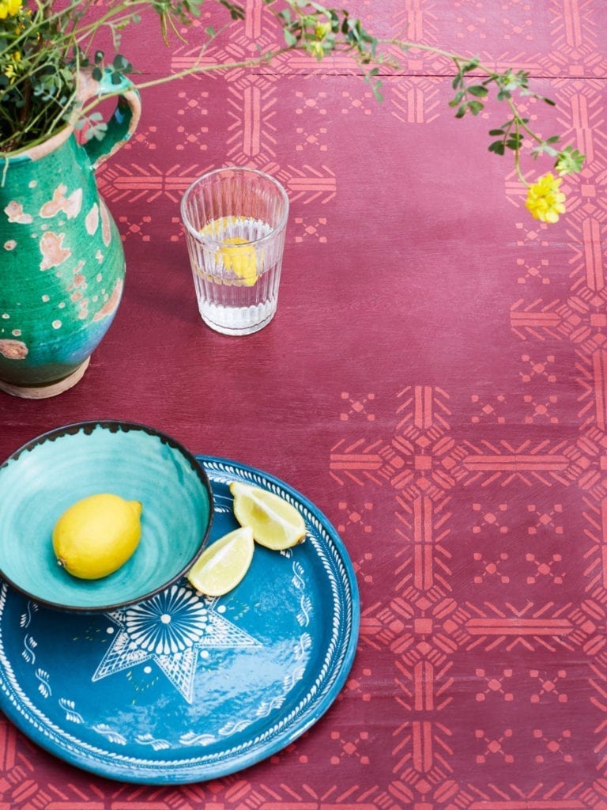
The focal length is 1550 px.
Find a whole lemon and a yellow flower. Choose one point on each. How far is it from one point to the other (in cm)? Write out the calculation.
Whole lemon: at (97, 535), depth ≈ 115.6 cm
Yellow flower: at (545, 199), depth ≈ 108.5 cm
Gap in the image plane ≈ 40.4 cm
Depth gap = 115.6 - 108.5 = 7.1 cm
Distance = √(gap in the image plane² + depth gap²) = √(40.4² + 7.1²) = 41.0 cm
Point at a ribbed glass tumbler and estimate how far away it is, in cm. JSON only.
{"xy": [236, 246], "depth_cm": 127.2}
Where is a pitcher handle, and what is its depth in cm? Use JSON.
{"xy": [119, 115], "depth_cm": 115.4}
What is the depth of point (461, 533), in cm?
125.2
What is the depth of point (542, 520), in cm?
126.1
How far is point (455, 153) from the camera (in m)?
1.43
